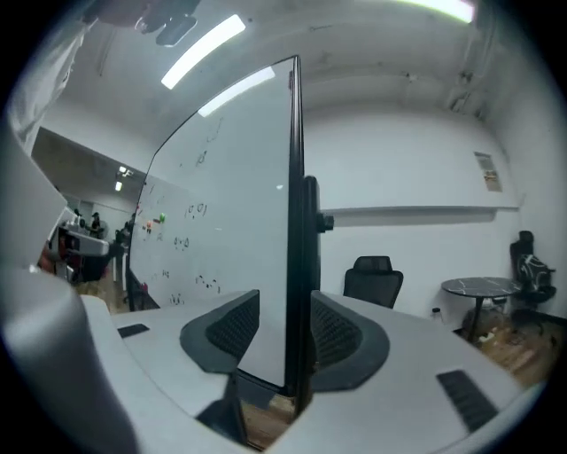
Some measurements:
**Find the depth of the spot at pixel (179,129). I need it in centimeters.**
52.2 cm

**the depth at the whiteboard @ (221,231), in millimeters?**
225 mm

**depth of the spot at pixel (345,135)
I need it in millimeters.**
1405 mm

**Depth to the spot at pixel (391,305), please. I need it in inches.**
31.0 in

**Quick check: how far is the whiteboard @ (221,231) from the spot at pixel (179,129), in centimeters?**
77.9 cm

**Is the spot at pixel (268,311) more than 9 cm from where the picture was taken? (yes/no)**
yes

